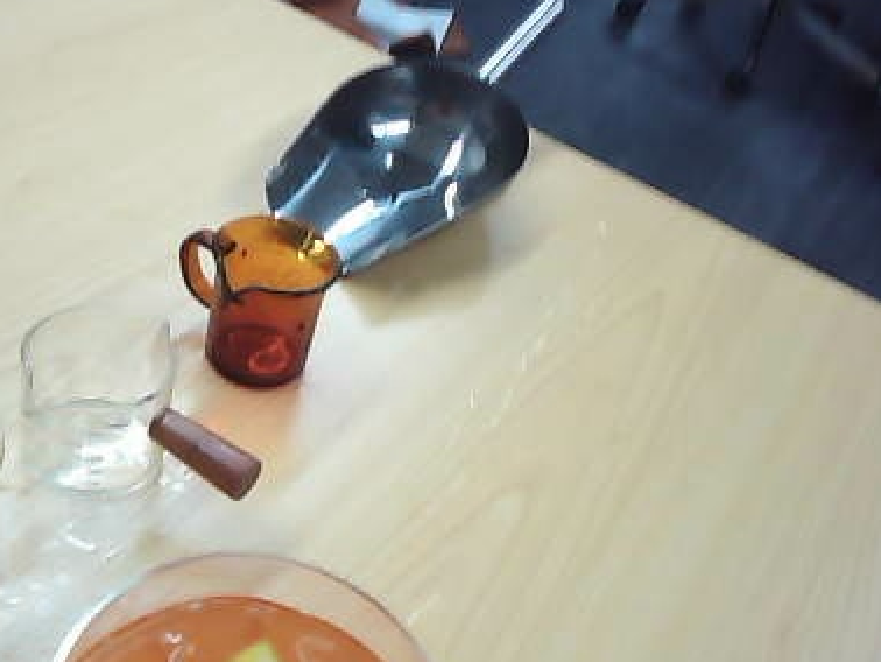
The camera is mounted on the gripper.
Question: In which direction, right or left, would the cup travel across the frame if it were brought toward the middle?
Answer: Right

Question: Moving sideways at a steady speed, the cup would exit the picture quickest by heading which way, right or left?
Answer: Left

